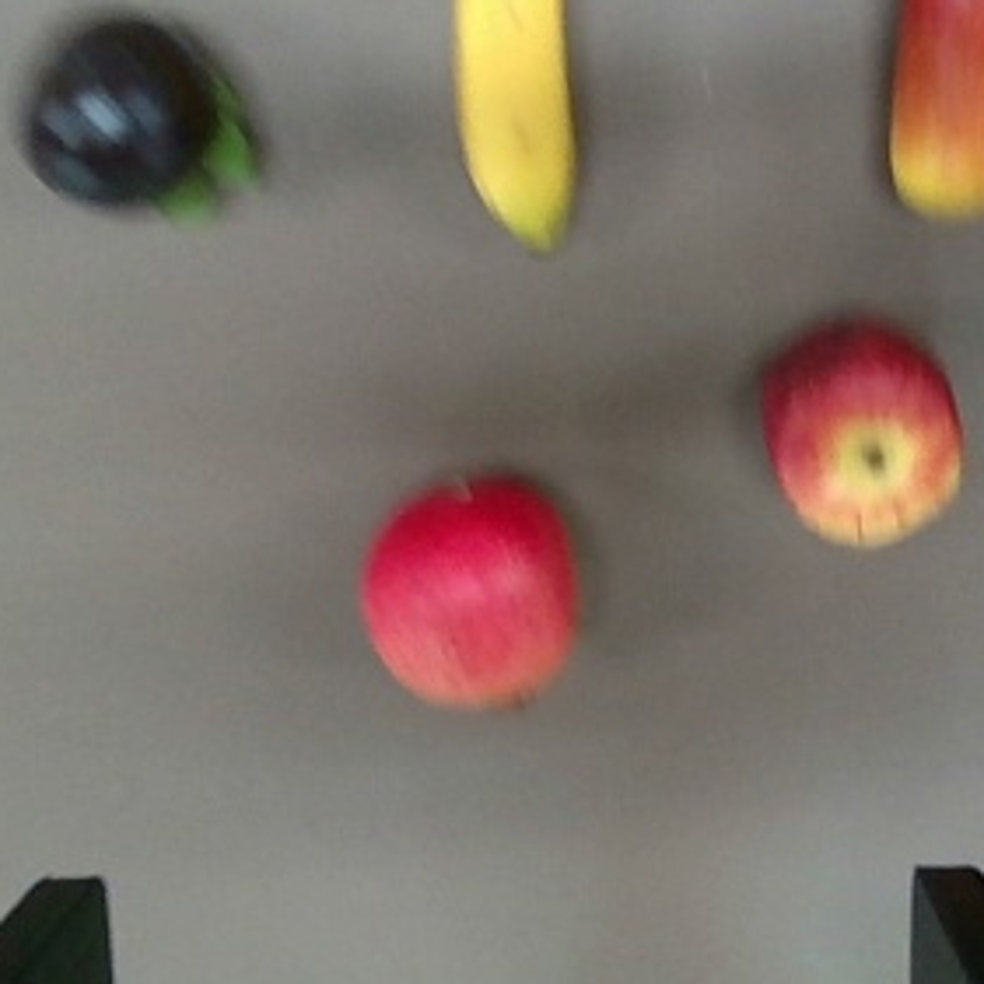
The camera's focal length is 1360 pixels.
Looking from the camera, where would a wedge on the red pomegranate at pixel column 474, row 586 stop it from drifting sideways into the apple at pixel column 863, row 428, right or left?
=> Right.
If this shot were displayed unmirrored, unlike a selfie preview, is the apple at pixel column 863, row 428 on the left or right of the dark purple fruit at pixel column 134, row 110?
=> Right.
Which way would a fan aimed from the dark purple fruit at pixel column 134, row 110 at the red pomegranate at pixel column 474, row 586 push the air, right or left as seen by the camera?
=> Right.
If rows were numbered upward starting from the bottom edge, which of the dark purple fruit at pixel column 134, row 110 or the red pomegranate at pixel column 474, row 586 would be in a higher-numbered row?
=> The dark purple fruit.
